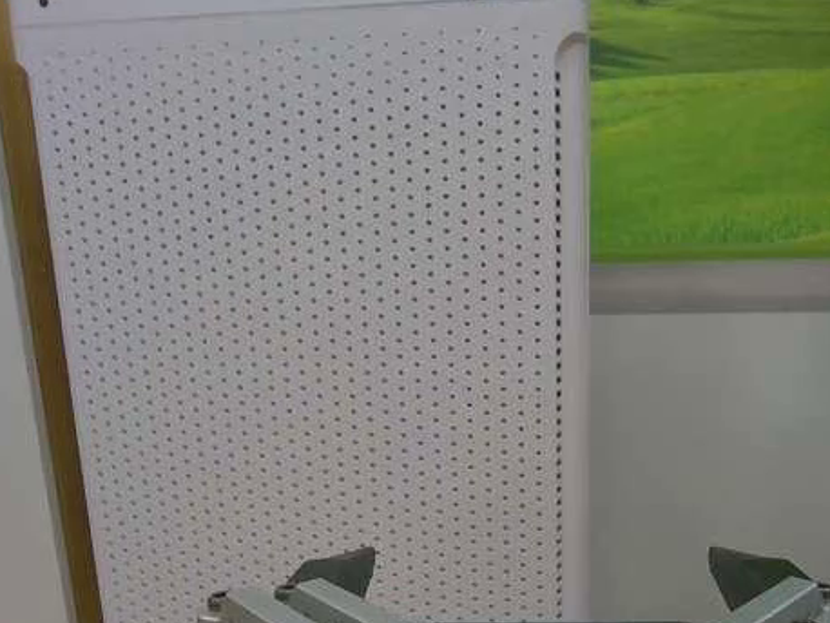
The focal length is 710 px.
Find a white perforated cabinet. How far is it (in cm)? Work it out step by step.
Position in the image: (307, 370)
Edges: (74, 406), (586, 370)
Apparent size = sqrt((586 - 74)^2 + (406 - 370)^2) = 513 px
Physical size ≈ 54.1 cm
Distance from the camera = focal length * physical size / apparent size = 710 * 54.1 / 513 = 74.9 cm
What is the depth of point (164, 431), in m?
0.75
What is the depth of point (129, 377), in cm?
73.8
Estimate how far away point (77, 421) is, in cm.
75.8
